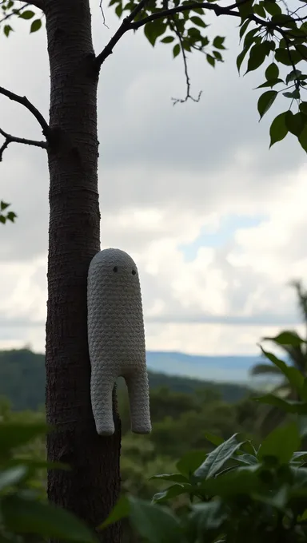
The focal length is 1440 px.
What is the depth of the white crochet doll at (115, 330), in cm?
300.0
